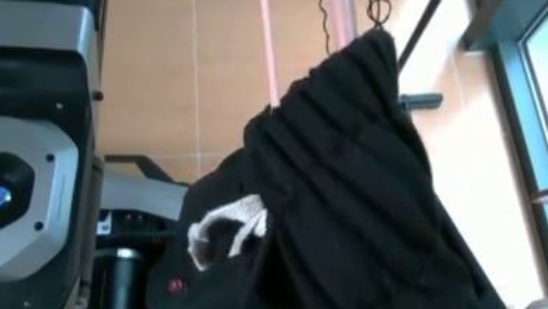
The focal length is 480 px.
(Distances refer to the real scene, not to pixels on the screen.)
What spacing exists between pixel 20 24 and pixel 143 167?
77.7 centimetres

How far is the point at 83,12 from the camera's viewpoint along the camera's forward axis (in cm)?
49.1

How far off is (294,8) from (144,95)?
58.2 centimetres

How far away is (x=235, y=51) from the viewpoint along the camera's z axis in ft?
5.177

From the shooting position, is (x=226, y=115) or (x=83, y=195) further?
(x=226, y=115)

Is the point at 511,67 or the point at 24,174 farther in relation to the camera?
the point at 511,67

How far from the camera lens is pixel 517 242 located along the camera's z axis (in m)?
1.374

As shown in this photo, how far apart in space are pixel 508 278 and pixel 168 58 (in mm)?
1238

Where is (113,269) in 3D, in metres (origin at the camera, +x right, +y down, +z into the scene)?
(-0.353, 0.256, 1.081)

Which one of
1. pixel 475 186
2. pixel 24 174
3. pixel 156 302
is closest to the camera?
pixel 24 174

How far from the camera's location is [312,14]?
1.640 m

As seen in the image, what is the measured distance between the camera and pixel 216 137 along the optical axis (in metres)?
1.464

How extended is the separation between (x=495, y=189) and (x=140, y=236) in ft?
3.434

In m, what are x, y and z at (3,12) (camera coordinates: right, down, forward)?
(-0.254, -0.133, 0.478)

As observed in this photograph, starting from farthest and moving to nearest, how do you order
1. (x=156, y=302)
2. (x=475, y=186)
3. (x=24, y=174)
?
(x=475, y=186)
(x=156, y=302)
(x=24, y=174)

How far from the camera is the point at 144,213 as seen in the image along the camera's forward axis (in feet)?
3.807

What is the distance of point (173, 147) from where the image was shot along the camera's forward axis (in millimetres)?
1451

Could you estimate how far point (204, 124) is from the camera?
1479mm

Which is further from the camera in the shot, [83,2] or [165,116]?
[165,116]

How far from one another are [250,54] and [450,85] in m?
0.673

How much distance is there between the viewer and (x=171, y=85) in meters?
1.528

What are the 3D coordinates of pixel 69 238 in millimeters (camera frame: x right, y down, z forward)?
(-178, 74, 429)

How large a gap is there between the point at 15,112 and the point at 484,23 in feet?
4.966
